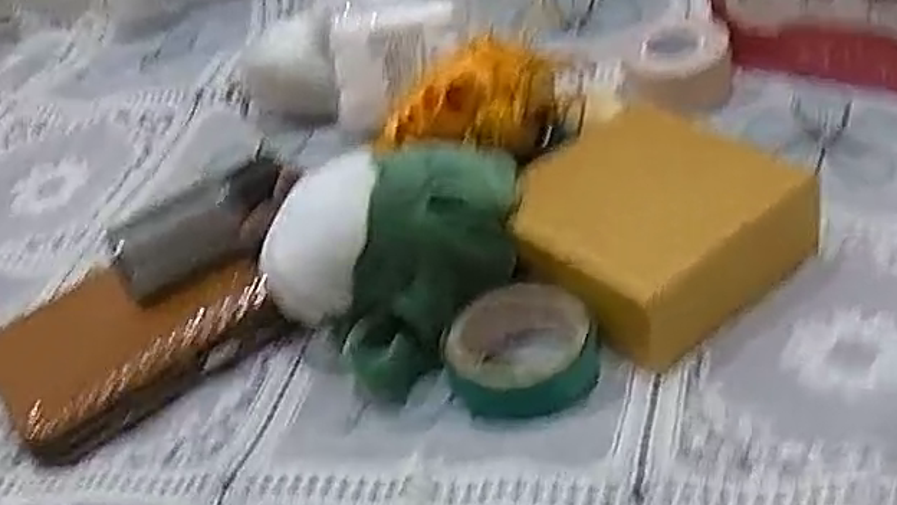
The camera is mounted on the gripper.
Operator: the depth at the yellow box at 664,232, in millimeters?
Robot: 339 millimeters
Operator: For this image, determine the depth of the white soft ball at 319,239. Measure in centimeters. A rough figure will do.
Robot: 33 centimeters
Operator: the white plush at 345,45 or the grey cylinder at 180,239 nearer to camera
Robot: the grey cylinder
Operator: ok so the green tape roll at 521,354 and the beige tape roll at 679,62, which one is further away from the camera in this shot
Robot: the beige tape roll
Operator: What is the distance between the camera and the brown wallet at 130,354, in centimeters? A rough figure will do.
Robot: 34 centimeters
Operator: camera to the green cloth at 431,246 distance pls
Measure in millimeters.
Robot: 333 millimeters
